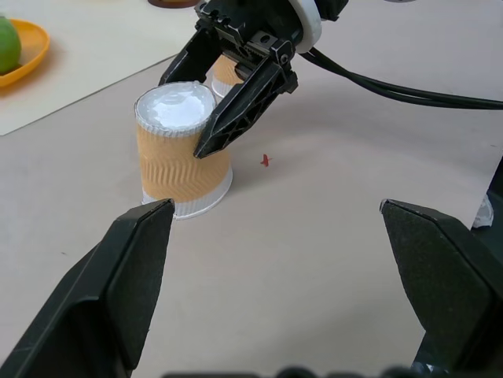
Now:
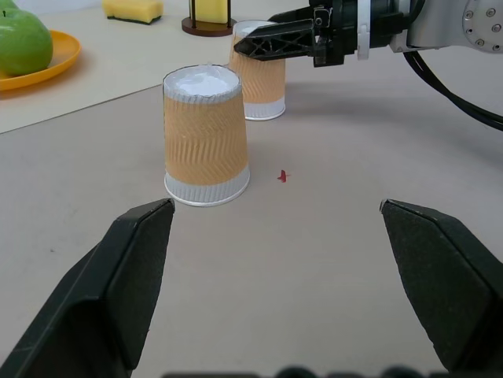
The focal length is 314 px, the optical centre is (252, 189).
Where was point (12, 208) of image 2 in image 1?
[17, 218]
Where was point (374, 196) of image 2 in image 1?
[349, 173]
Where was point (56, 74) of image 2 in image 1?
[30, 71]
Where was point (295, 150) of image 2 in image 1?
[274, 133]
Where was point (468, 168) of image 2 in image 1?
[435, 137]
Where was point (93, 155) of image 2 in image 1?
[84, 157]
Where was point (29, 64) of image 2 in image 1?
[0, 63]
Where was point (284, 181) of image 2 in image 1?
[266, 165]
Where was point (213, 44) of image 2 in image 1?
[185, 20]
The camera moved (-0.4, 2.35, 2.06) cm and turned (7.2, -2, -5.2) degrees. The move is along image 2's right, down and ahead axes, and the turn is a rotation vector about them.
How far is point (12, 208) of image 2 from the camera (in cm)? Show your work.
Same point in image 1: (17, 218)
Lens distortion: too large to triangulate
Estimated depth ≈ 22.7 cm
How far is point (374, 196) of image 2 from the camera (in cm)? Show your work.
Same point in image 1: (349, 173)
Lens distortion: small
Corrected for the turn = (349, 173) rotated by (-7.2, 2, 5.2) degrees = (361, 222)
Shift in y = 222 - 196 = 26 px
Pixels from centre = 222 - 189 = 33 px
Depth = (focal length × move down - pixels from centre × move ahead) / shift = (314 × 2.35 - 33 × 2.06) / 26 = (737.9 - 67.98) / 26 = 669.92 / 26 = 25.8 cm
